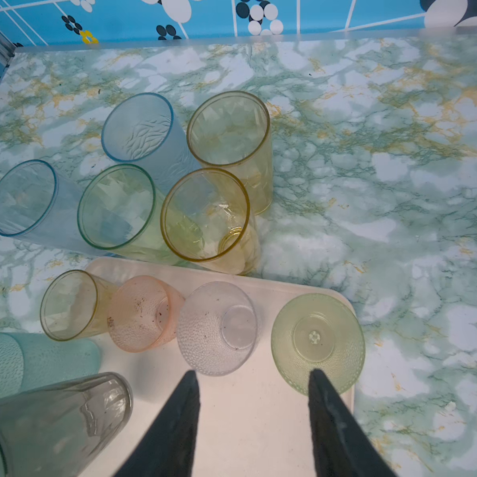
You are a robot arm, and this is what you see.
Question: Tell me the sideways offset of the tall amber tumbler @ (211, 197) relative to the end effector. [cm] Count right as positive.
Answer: -4

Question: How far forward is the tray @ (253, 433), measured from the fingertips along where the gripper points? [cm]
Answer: 11

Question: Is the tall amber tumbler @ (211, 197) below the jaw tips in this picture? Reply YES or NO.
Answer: NO

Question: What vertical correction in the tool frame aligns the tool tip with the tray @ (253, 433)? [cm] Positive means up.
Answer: -24

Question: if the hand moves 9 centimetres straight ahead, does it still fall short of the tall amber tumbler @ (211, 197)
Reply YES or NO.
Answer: YES

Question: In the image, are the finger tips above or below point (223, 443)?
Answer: above

